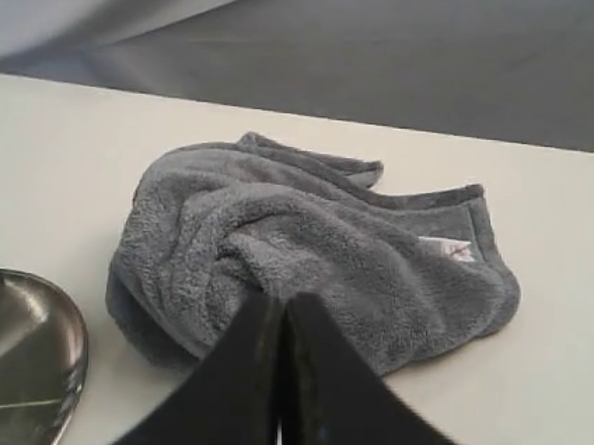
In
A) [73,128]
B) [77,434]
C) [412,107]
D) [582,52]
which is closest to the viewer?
[77,434]

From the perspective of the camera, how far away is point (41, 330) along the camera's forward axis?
0.542 m

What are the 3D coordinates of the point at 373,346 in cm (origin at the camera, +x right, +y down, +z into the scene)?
(4.8, 7.8, 44.5)

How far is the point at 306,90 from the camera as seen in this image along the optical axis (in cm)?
123.7

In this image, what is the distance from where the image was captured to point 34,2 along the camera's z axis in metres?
1.343

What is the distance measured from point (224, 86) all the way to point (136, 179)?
0.659 meters

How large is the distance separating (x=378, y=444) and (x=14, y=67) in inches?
63.51

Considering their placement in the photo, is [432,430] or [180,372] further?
[180,372]

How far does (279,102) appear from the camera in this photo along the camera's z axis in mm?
1281

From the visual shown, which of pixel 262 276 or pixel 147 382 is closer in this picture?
pixel 262 276

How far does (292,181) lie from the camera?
1.799 ft

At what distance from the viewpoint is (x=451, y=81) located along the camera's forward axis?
112.0cm

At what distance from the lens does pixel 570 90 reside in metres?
1.063

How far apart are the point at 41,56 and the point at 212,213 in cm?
116.4

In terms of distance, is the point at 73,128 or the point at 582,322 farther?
the point at 73,128

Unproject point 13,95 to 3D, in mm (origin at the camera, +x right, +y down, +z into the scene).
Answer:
(-357, -160, 855)

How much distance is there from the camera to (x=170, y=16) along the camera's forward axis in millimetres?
1242

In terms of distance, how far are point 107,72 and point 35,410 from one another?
1031 millimetres

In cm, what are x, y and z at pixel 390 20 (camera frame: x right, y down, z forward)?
(14.8, -32.1, 108.8)

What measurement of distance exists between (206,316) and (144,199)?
10.7 centimetres

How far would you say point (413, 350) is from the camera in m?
0.459

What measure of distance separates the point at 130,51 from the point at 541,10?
75.8 centimetres

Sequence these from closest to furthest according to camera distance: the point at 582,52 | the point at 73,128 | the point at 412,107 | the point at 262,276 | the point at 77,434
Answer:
the point at 262,276, the point at 77,434, the point at 73,128, the point at 582,52, the point at 412,107
